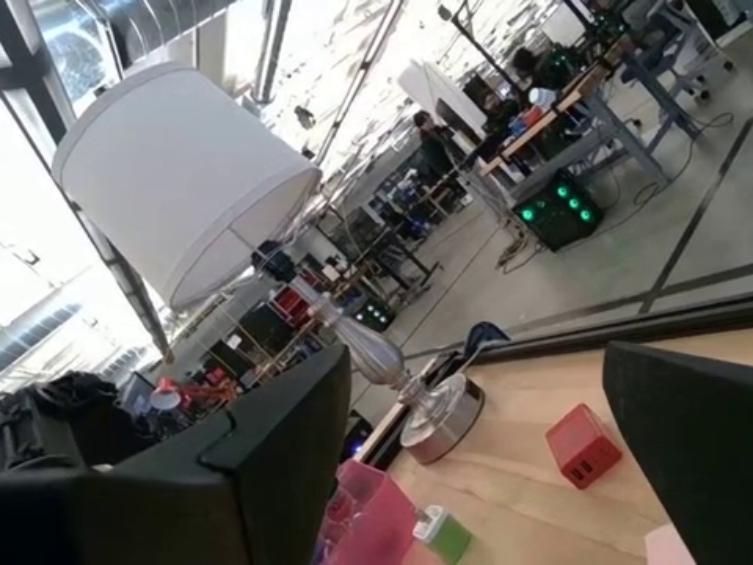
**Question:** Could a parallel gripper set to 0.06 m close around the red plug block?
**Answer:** Yes.

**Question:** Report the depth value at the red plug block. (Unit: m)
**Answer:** The camera is separated from the red plug block by 0.394 m.

